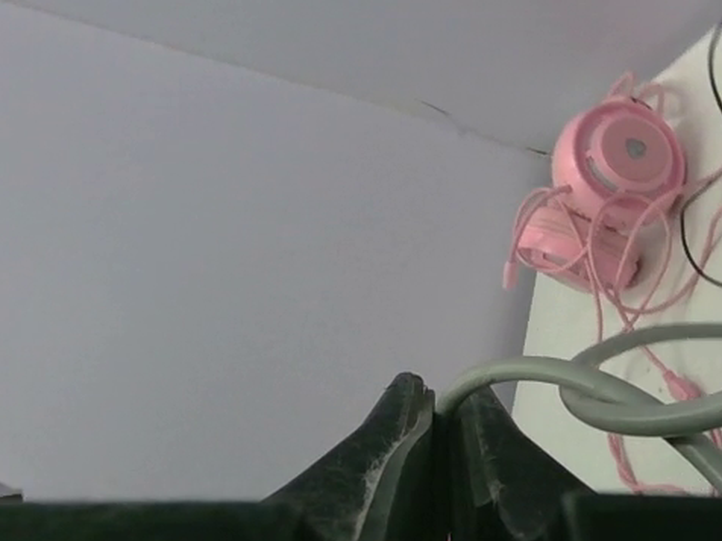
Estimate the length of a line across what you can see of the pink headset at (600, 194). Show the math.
Real size ≈ 8.6 cm
Endpoints: (551, 168), (650, 221)
Apparent size = √((650 - 551)² + (221 - 168)²) = 112 px
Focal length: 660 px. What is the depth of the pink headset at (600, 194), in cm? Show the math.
Distance from the camera = focal length × real size / apparent size = 660 × 8.6 / 112 = 50.7 cm
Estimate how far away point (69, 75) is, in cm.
72.6
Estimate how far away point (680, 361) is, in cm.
46.8
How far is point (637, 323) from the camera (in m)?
0.540
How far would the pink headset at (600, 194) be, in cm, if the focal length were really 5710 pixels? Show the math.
Distance from the camera = focal length × real size / apparent size = 5710 × 8.6 / 112 = 438.4 cm
